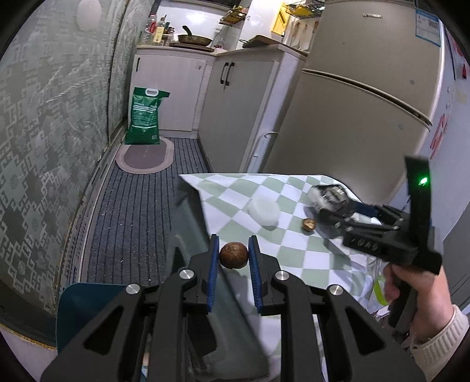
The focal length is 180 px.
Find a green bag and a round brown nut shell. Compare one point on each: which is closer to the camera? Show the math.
Green bag: pixel (144, 119), depth ≈ 106.8 cm
Round brown nut shell: pixel (233, 255), depth ≈ 10.7 cm
Depths: 10.7 < 106.8
Closer: round brown nut shell
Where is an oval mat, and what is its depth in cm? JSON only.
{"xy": [145, 157], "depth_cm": 103.2}
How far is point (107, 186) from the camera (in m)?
0.748
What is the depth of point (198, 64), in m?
1.028
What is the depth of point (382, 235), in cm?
12.8
